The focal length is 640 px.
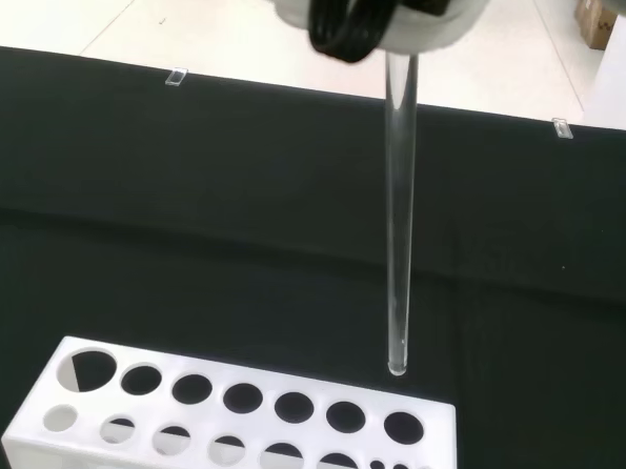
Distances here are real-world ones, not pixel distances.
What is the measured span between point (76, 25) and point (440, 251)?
2.445 meters

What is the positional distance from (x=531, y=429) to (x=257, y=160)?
390 mm

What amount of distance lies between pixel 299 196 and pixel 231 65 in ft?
6.264

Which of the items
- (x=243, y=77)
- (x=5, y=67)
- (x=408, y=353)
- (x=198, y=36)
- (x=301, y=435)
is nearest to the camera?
(x=301, y=435)

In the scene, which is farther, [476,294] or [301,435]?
[476,294]

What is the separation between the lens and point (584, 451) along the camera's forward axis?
0.448 meters

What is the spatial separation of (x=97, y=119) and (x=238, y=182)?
0.650 feet

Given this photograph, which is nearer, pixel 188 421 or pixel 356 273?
pixel 188 421

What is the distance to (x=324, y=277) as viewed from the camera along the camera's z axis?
562mm

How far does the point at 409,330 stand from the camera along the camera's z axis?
1.706 feet

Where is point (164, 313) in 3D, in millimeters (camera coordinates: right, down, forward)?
(-118, 63, 512)

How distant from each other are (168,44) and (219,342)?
2283mm

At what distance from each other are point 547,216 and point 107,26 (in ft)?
7.925

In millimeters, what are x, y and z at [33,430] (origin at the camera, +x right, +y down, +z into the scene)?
(-144, 102, 337)

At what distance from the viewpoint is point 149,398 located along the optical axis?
360mm

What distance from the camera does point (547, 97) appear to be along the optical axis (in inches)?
99.62

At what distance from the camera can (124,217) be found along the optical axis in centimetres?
60.1

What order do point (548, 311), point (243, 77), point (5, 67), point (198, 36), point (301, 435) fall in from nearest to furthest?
point (301, 435) → point (548, 311) → point (5, 67) → point (243, 77) → point (198, 36)

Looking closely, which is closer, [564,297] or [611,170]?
[564,297]

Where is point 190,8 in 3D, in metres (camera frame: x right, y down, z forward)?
(-0.541, -1.003, 2.867)

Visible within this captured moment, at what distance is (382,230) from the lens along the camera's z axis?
2.039 ft

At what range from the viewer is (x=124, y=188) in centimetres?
63.6

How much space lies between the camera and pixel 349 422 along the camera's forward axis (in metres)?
0.363
